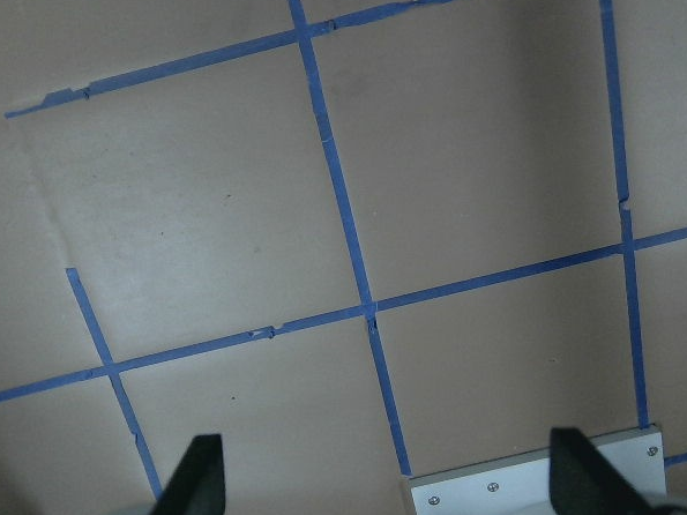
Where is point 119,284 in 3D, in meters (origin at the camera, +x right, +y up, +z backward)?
(-0.200, -0.024, -0.479)

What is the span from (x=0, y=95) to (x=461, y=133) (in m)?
0.377

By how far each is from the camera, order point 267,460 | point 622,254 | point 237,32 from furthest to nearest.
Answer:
1. point 267,460
2. point 622,254
3. point 237,32

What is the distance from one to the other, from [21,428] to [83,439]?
0.197 ft

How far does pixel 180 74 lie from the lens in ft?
1.406

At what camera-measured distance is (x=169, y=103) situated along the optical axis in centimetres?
43.5

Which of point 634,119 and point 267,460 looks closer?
point 634,119

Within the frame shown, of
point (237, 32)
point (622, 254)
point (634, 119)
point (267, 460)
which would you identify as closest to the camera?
point (237, 32)

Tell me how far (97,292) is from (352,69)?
0.296m

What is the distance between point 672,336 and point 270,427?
393 mm

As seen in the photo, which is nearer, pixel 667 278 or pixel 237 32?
pixel 237 32

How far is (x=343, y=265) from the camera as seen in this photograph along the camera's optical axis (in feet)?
1.571

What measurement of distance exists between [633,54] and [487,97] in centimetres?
12.1

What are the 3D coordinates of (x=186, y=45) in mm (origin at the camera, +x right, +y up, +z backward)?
(-124, 168, -422)

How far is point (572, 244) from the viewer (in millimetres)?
479

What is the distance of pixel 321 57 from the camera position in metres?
0.427

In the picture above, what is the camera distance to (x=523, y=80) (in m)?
0.436

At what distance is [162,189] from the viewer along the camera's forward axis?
17.93 inches

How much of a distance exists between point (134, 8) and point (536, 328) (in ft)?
1.437

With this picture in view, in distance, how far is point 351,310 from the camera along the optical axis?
49.2 centimetres

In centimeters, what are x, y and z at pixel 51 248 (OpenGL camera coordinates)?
(-25.5, 0.8, -46.8)

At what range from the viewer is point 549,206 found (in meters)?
0.468
